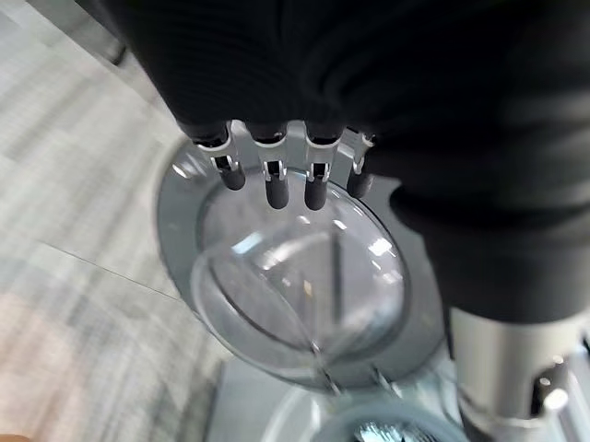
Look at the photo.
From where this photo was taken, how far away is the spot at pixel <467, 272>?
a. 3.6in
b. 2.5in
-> b.
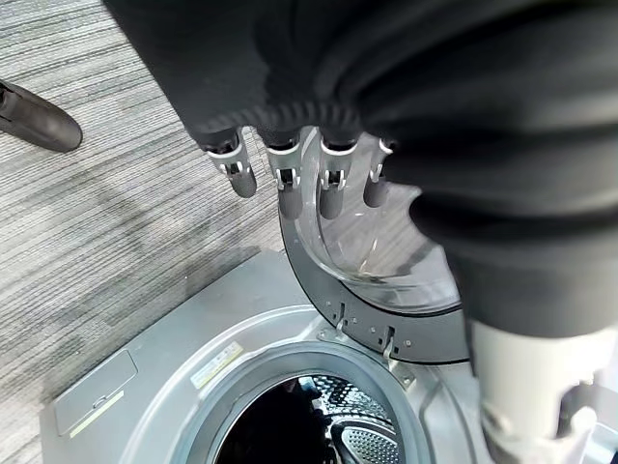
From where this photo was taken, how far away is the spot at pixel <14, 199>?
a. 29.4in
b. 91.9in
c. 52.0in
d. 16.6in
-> d.
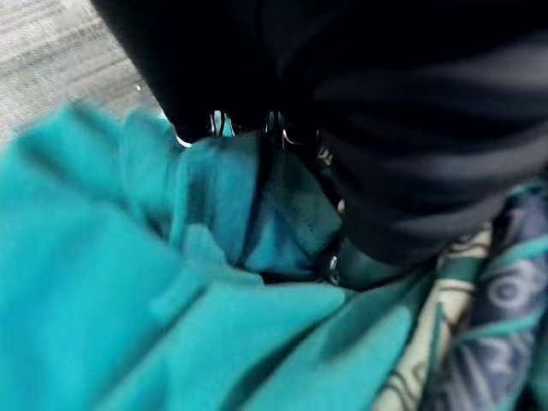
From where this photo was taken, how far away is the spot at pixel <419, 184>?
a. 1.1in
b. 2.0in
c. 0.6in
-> b.
